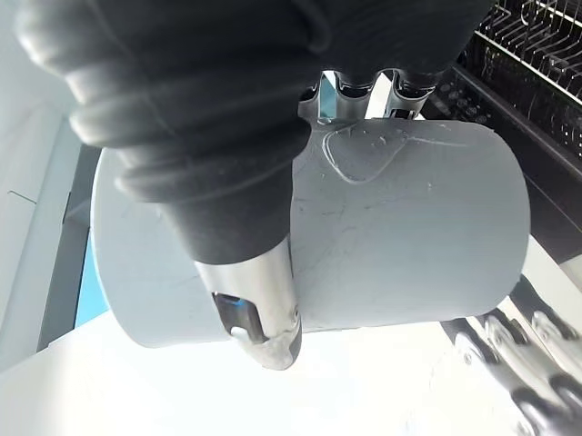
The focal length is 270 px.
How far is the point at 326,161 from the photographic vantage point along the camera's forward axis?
97 millimetres

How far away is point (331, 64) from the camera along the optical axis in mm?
64

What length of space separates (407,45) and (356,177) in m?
0.041

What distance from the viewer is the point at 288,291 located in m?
0.086

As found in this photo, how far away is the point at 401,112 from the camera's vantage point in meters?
0.141

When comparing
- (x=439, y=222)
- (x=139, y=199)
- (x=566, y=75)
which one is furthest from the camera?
(x=566, y=75)

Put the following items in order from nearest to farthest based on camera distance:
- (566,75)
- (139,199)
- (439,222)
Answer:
(139,199)
(439,222)
(566,75)

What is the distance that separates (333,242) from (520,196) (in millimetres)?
70

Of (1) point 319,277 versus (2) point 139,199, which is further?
(1) point 319,277

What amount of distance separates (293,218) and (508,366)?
225 mm

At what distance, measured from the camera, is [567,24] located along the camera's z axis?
0.431 metres

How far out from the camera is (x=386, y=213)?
9.5cm

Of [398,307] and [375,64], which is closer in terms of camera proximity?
[375,64]

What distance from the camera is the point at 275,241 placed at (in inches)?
2.94

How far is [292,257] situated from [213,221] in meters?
0.042

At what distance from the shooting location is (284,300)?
0.084m

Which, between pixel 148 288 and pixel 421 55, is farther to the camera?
pixel 148 288

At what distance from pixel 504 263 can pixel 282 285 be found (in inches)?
3.14

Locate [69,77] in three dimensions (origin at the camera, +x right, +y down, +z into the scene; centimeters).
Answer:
(-3.9, -2.8, 5.0)

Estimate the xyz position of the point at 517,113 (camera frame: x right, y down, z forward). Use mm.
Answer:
(399, -199, 467)

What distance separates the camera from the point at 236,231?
68 mm

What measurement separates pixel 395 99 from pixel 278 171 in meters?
0.102

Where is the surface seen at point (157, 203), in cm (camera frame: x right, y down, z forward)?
(-2.9, -0.6, 6.3)
